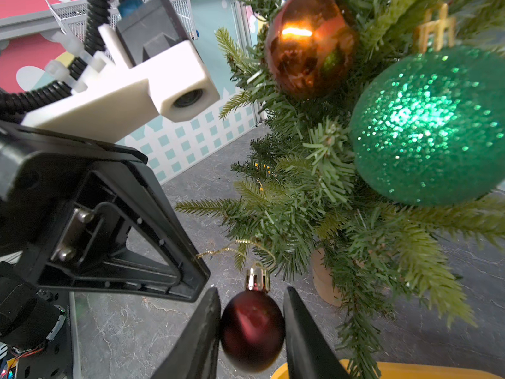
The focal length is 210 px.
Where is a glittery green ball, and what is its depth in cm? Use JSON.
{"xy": [444, 120], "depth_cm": 6.9}
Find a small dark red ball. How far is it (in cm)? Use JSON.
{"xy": [252, 325], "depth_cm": 7.8}
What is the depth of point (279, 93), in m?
0.136
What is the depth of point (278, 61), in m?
0.109
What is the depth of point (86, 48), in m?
0.113
